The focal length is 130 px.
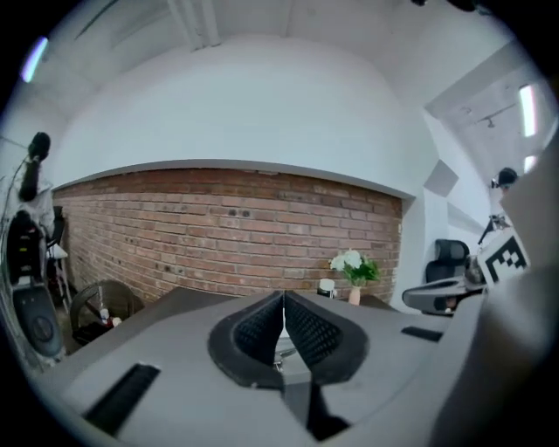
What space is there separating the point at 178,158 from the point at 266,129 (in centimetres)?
45.1

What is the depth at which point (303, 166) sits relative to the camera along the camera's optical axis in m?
0.56

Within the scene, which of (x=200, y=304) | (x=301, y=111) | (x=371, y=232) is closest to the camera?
(x=200, y=304)

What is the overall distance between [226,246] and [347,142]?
0.83 metres

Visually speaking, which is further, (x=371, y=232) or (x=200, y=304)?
(x=371, y=232)

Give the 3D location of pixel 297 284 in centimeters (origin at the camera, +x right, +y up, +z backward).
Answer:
(8.8, -32.4, -67.7)

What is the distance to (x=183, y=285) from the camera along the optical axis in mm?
614

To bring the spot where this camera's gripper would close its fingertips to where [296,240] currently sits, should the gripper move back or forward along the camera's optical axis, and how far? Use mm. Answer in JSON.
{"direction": "forward", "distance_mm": 576}

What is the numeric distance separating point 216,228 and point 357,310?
698mm

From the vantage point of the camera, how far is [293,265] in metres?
0.68

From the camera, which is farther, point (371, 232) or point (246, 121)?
point (371, 232)

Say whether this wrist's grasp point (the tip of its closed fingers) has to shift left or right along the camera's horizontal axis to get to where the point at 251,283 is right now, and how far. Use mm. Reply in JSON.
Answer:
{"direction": "left", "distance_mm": 162}

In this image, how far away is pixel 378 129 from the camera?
0.60m

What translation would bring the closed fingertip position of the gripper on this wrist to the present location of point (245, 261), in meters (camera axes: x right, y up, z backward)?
(-0.191, -0.138, -0.546)

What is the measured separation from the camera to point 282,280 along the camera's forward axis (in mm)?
671

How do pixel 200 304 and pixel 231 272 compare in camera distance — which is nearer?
pixel 200 304

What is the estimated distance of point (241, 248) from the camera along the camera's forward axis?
25.85 inches

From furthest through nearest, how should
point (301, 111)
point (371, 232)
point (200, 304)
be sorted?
point (371, 232)
point (301, 111)
point (200, 304)

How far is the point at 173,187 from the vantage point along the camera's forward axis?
2.047 feet

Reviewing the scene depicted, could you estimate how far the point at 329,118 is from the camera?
577 mm

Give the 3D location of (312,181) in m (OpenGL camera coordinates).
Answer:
(0.172, 0.243, -0.703)

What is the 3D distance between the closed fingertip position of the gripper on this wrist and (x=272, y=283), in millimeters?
615

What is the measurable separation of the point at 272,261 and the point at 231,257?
8.63 inches

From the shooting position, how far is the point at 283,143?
0.55 metres

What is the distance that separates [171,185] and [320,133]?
86.6 centimetres

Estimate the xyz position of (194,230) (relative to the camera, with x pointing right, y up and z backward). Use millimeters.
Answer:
(-467, -34, -634)

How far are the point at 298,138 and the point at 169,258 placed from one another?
948 millimetres
